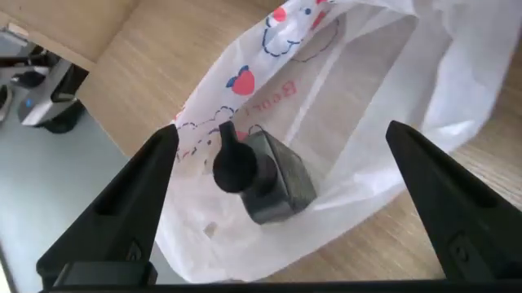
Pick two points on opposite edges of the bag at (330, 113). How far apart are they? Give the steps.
Actual size ~ 20.7 cm
Edges: (261, 21), (393, 197)
Size in pixels = sqrt((393 - 261)**2 + (197 - 21)**2) = 220 px
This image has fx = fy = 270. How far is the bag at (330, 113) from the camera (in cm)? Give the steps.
Depth = focal length * actual size / size in pixels = 270 * 20.7 / 220 = 25.4 cm
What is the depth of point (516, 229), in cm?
6.6
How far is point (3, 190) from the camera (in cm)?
177.1
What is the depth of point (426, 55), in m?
0.24
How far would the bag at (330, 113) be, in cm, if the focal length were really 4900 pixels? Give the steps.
Depth = focal length * actual size / size in pixels = 4900 * 20.7 / 220 = 461.0 cm
